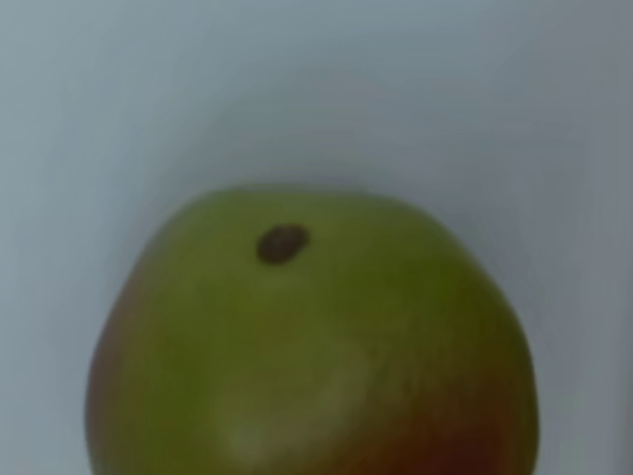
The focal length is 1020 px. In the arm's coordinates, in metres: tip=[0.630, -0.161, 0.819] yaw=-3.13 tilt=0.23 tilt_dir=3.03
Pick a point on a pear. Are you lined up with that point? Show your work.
Pear: pixel (313, 379)
Going straight down, the gripper lands at: (231, 306)
Offset right in the picture ≈ 0.010 m
Offset up in the picture ≈ -0.007 m
Picture right, in the arm's axes = (cos(yaw), sin(yaw)) = (cos(-3.13), sin(-3.13)) = (-1.000, -0.012)
Picture up, in the arm's axes = (-sin(yaw), cos(yaw)) = (0.012, -1.000)
Move = offset right · picture right + offset up · picture up = 0.010 · (-1.000, -0.012) + (-0.007) · (0.012, -1.000) = (-0.010, 0.007) m
New position = tip + move = (0.630, -0.161) + (-0.010, 0.007) = (0.620, -0.154) m
Length of the move = √((-0.010)² + 0.007²) = 0.012 m
Lined up (within 0.02 m)? 0.012 < 0.02, so yes
